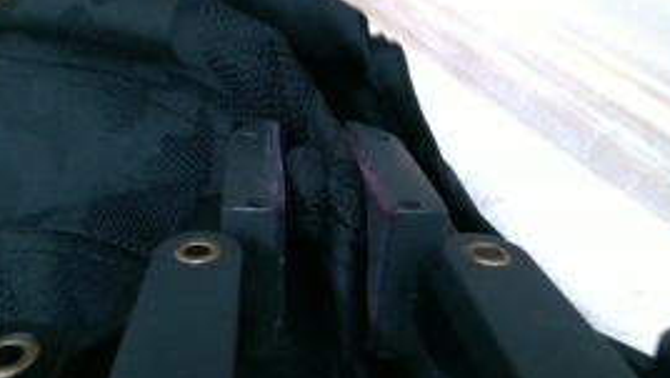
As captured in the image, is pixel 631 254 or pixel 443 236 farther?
pixel 631 254

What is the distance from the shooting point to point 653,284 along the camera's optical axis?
5.30 inches

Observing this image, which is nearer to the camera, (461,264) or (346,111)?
(461,264)

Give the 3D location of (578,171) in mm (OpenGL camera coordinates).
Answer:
(61, 5, -145)

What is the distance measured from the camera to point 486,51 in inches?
6.32

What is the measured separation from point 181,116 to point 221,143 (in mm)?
13

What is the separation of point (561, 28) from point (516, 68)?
1.7 cm

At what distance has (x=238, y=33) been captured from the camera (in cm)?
11.2

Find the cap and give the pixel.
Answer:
(48,161)

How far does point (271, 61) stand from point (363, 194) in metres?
0.04

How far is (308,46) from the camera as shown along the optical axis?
12.6 centimetres

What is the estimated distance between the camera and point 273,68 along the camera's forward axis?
111 millimetres

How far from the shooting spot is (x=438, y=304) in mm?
71

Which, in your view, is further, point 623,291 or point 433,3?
point 433,3

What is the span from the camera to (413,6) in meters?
0.17

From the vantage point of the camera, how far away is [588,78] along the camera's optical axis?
0.15 m

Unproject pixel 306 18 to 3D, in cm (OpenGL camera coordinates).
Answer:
(-0.7, 4.0, -12.6)

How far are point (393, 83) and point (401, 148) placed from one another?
0.04 meters
